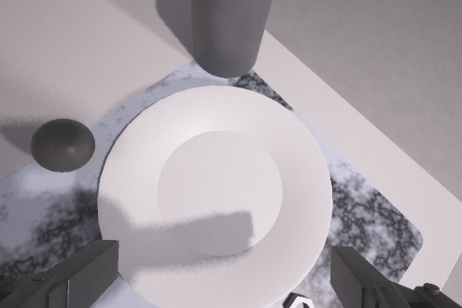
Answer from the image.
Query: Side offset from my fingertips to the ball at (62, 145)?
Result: 12.4 cm to the left.
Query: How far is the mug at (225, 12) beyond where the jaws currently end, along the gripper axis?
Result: 7.7 cm.
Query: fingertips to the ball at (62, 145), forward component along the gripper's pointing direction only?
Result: 6.9 cm.
